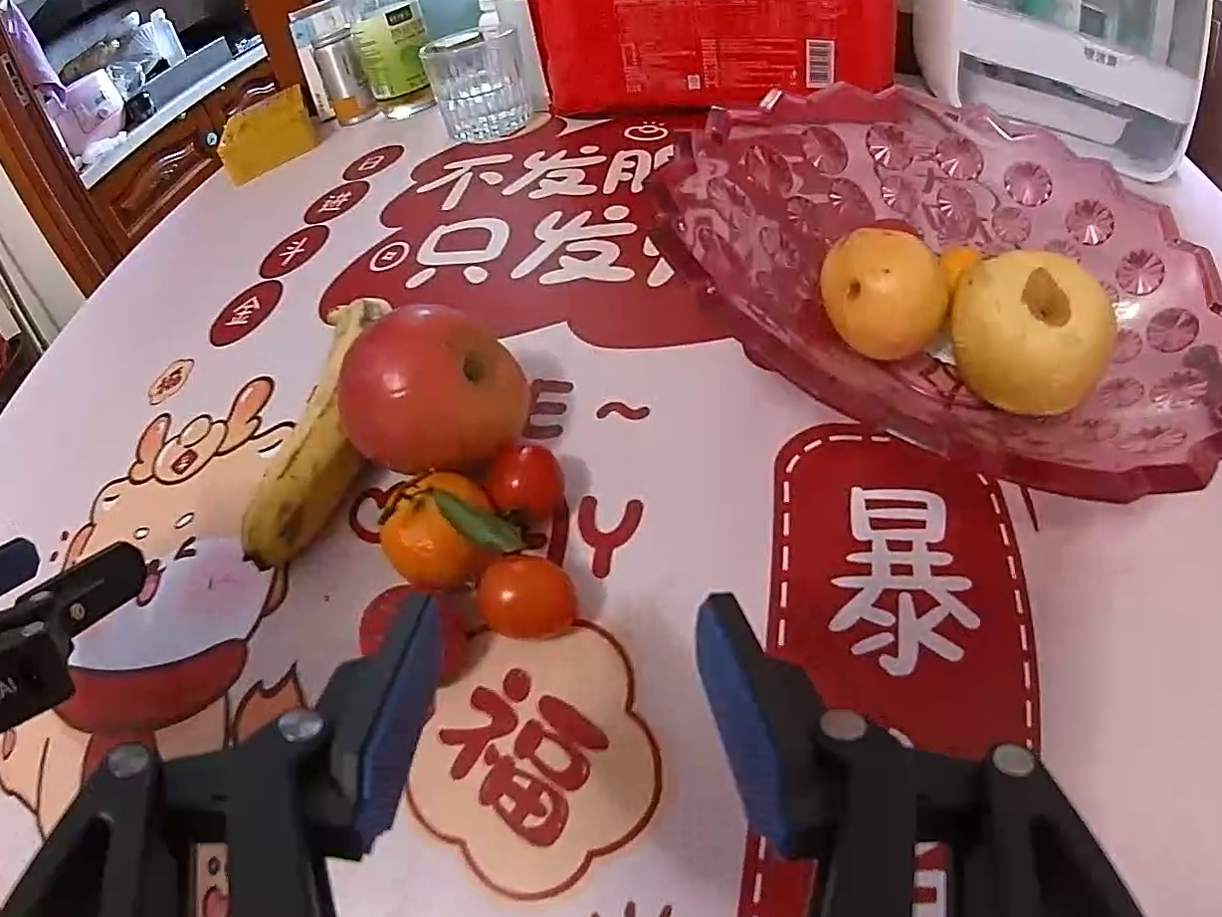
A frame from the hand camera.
[request] With left and right reversed by mistake, which of the leafy tangerine at (431, 534) or the red paper-cup pack at (712, 7) would be picked as 'the one on the left'?
[reply] The red paper-cup pack.
[request] Going sideways from the right border of the picture to the leafy tangerine at (431, 534), would the path cross the red paper-cup pack at (712, 7)'s horizontal position?
[reply] Yes.
[request] If this image were split down the middle into two tiles, which tile would hold the banana at (303, 475), left or right?
[reply] Left.
[request] If the two were slid sideways, each keeping its distance from the camera, until they overlapped in the picture, which of the banana at (303, 475) or the red paper-cup pack at (712, 7) would be partly hidden?
[reply] The red paper-cup pack.
[request] Suppose someone insists the red paper-cup pack at (712, 7) is not farther from the camera than the leafy tangerine at (431, 534). Are they right or wrong?
[reply] Wrong.
[request] Suppose two copies of the banana at (303, 475) slid sideways at the same speed in opposite directions. Which way, left or right, is the one that exits the photo first going?
[reply] Left.
